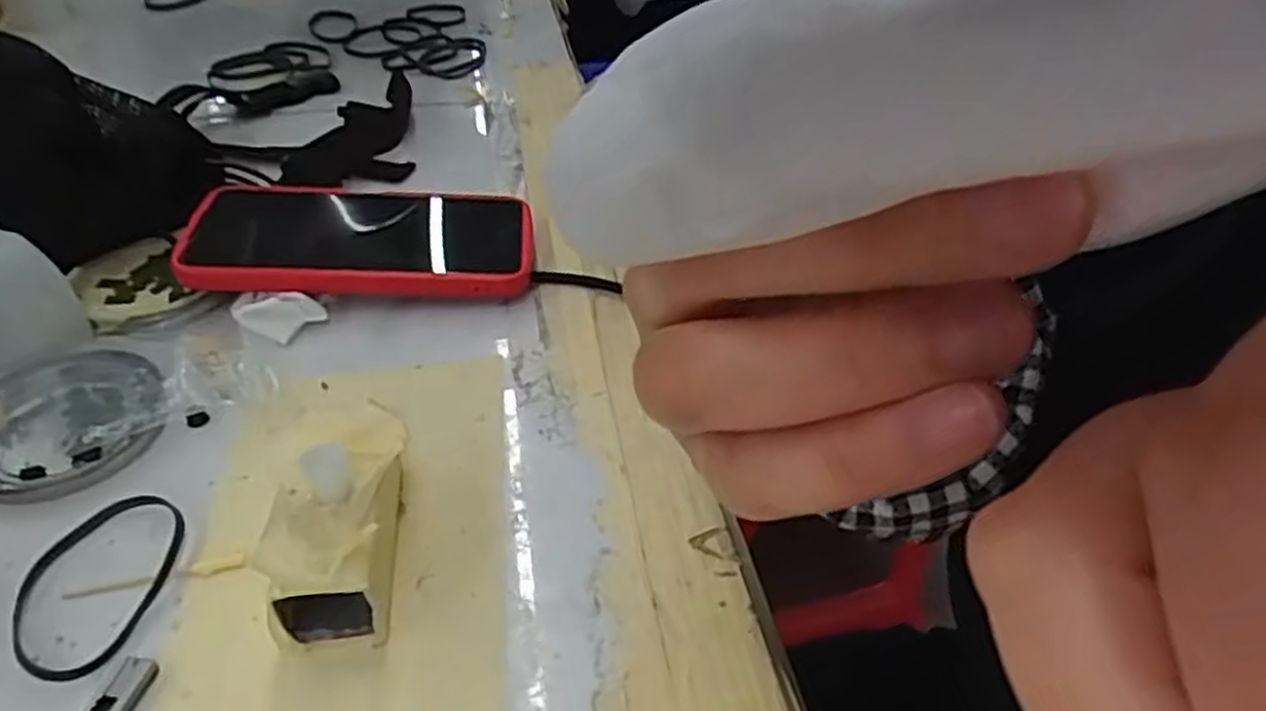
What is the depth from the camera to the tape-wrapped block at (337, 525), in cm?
28.1
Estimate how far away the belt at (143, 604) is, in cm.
28.0
